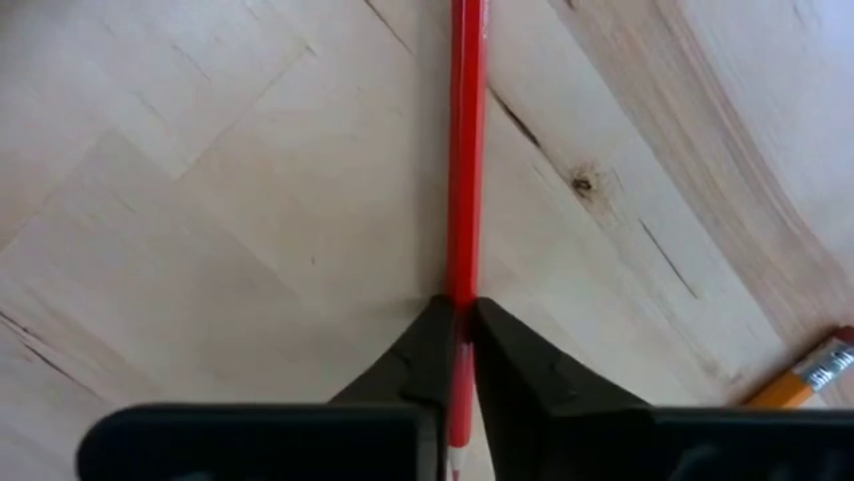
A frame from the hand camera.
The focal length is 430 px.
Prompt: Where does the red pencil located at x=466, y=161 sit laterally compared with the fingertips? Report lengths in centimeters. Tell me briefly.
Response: Best guess: 0.2 cm to the left.

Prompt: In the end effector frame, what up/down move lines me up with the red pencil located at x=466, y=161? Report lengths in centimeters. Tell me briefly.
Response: 4.0 cm up in the tool frame.

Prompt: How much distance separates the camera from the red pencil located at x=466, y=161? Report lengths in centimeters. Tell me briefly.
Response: Its depth is about 9.7 cm.

